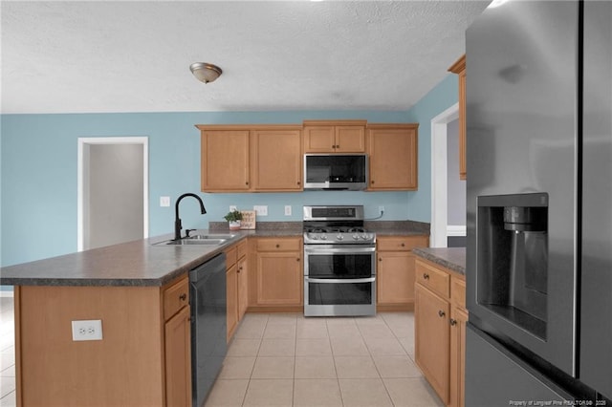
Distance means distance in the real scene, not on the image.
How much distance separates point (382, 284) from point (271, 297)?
121cm

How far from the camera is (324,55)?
2.32 metres

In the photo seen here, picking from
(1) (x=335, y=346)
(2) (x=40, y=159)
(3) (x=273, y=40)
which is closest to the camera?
(3) (x=273, y=40)

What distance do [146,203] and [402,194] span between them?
320 centimetres

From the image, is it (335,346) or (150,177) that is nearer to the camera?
(335,346)

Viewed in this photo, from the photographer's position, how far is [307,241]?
3162 mm

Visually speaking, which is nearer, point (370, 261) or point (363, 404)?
point (363, 404)

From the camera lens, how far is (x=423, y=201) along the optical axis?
336 cm

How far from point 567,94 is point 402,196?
322cm

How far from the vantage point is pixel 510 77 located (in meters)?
0.78

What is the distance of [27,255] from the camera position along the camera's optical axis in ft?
12.2

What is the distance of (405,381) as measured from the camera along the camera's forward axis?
1988 millimetres

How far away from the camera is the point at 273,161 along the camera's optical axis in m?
3.43

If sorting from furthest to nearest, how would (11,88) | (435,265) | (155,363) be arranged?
(11,88), (435,265), (155,363)

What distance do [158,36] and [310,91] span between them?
1451mm

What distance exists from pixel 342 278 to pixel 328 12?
2360 millimetres

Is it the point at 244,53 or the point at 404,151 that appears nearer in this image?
the point at 244,53

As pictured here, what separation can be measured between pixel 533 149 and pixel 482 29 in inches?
16.7

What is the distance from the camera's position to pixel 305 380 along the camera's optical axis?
1996 mm

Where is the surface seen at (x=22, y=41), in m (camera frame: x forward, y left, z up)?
(2.10, 1.99, 1.14)

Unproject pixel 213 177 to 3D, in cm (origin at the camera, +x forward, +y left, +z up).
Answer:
(342, 106, 30)

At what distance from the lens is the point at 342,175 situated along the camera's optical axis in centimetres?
340

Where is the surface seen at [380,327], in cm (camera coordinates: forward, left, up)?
(288, -71, -119)
